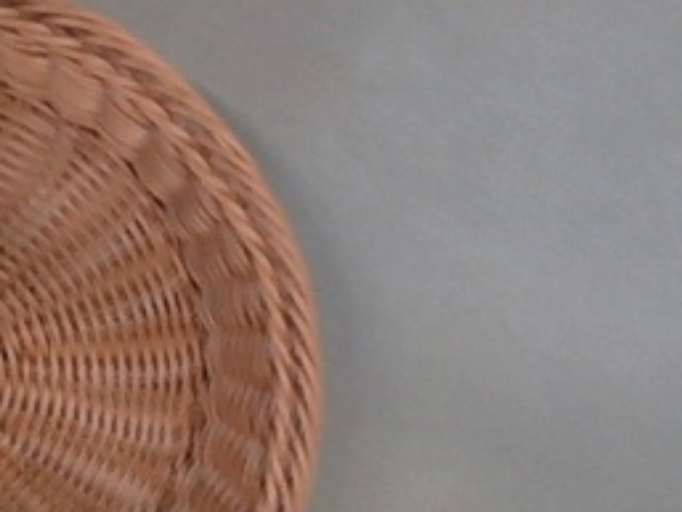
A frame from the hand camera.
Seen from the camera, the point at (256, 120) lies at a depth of 0.383 m.
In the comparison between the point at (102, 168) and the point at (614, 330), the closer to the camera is the point at (102, 168).
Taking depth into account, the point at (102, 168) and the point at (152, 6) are 0.062 m apart.
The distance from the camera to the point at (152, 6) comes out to 0.367 m.
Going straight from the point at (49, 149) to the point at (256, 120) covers 0.078 m.
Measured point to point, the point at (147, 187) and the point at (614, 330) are 0.194 m apart.
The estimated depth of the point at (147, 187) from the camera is 0.364 m.
